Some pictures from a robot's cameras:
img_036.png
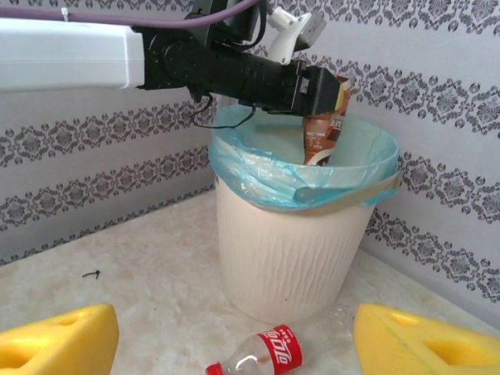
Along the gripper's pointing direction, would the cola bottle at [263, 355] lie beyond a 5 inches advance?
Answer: yes
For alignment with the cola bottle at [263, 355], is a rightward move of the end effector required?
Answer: yes
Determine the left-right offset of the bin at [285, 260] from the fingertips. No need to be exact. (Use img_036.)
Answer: Just about 3 inches to the right.
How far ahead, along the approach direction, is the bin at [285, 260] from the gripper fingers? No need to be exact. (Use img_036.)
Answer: Approx. 12 inches.
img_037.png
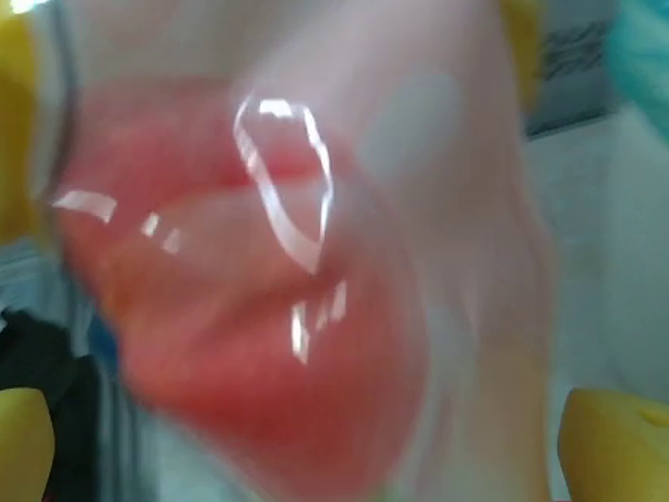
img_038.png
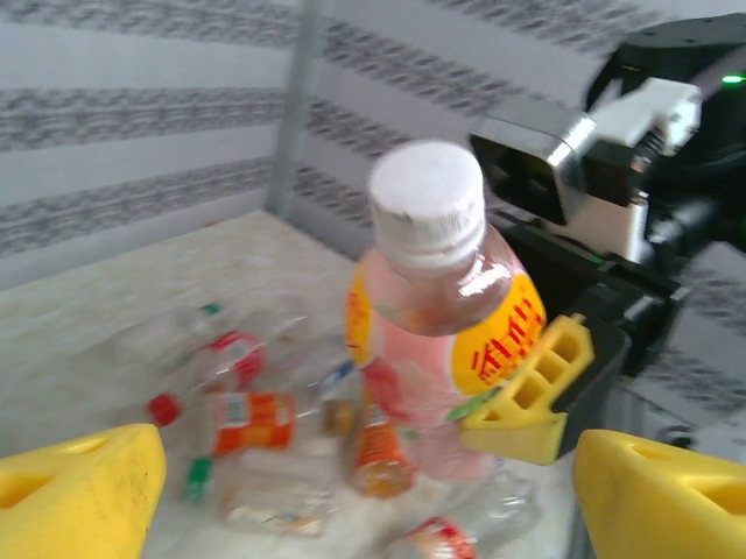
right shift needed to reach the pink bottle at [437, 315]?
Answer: yes
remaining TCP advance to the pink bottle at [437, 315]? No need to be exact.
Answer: 2 inches in the pointing direction.
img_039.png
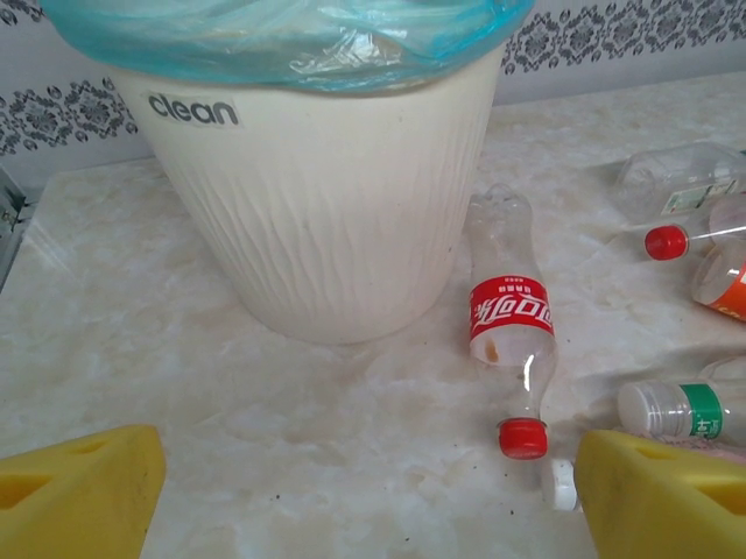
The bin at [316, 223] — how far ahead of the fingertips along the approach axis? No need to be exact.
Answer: I'd say 7 inches.
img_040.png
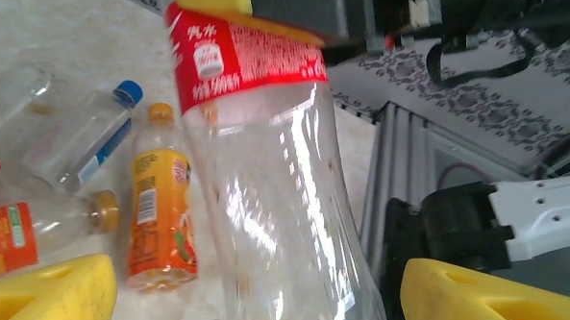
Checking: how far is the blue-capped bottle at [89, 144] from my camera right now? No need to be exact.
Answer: It's about 15 inches away.
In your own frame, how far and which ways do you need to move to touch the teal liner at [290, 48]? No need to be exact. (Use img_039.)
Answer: 1 inch to the left, 3 inches up and 5 inches forward, gripper frame.
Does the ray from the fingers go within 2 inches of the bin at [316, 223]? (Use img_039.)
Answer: yes
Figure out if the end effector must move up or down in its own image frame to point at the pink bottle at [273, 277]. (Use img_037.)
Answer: Up, in the image.
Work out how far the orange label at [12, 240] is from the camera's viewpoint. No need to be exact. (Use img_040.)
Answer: Roughly 12 inches from the viewpoint.
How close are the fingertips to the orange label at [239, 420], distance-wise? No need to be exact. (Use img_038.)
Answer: The orange label at [239, 420] is 15 inches away.
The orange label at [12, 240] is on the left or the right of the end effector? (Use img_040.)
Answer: The answer is left.
